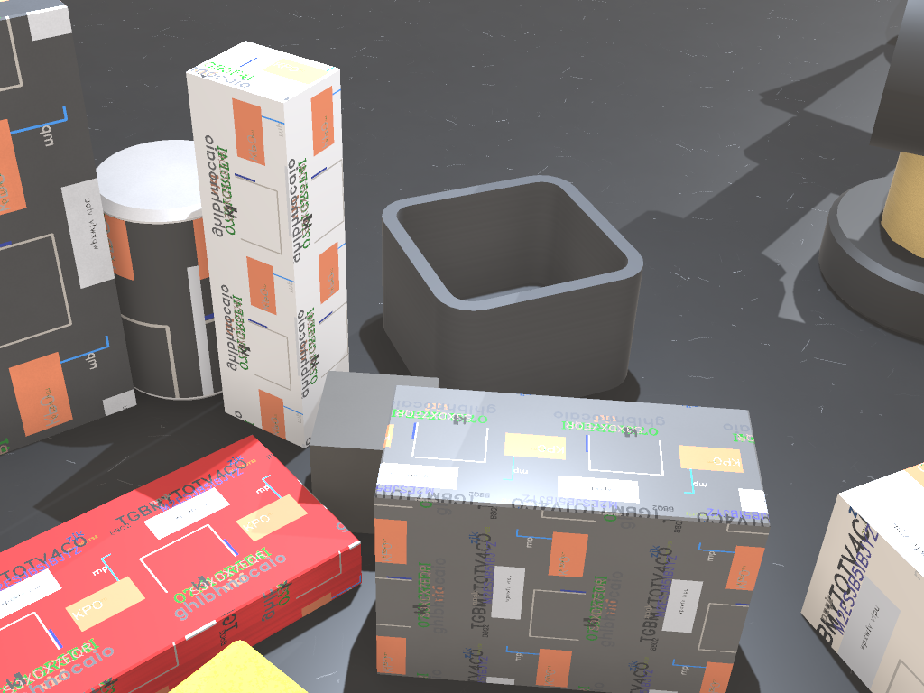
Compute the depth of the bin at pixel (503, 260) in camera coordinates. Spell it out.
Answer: Twenty-six inches
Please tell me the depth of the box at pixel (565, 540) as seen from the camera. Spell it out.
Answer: Sixteen inches
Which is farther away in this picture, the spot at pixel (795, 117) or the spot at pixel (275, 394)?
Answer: The spot at pixel (795, 117)
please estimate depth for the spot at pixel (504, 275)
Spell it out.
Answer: Twenty-six inches
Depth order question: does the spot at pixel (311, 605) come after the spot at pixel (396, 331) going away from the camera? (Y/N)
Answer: N
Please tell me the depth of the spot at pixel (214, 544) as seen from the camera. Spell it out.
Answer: Nineteen inches
